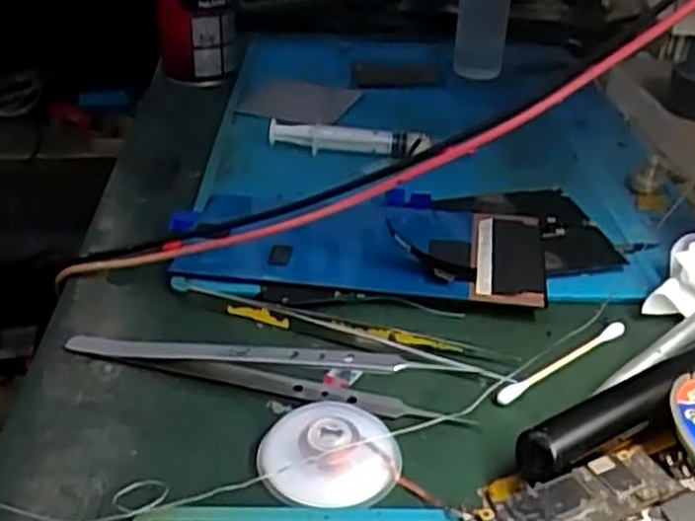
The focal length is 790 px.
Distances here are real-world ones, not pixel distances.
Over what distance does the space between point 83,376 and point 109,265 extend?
0.225 ft

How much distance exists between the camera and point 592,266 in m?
0.353

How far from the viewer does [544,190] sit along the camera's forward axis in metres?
0.411

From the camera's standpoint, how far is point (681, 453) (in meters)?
0.251

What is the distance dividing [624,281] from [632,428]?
0.334 ft

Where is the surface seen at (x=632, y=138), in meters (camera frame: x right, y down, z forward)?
(0.177, -0.076, 0.495)

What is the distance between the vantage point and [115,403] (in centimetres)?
27.7

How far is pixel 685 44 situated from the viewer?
1.425 feet

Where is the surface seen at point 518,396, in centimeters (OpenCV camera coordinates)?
(6.2, 4.9, 28.5)

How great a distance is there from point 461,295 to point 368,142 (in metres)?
0.146

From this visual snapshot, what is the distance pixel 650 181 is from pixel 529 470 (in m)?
0.224

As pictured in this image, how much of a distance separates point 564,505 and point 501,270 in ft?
0.484

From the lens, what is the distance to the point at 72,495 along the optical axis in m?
0.239

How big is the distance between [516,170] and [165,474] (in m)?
0.261

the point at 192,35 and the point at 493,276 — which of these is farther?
the point at 192,35

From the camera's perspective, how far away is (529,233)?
0.368 meters

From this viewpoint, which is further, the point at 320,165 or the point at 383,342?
the point at 320,165

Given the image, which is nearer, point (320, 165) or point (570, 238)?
point (570, 238)

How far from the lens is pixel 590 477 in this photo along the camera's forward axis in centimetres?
23.8

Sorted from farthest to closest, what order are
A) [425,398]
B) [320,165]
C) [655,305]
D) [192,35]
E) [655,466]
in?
[192,35] > [320,165] > [655,305] > [425,398] > [655,466]

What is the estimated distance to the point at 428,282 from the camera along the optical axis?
333 millimetres

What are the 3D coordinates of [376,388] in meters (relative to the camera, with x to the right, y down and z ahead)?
(0.011, 0.046, 0.286)

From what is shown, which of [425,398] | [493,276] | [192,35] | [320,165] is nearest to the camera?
[425,398]
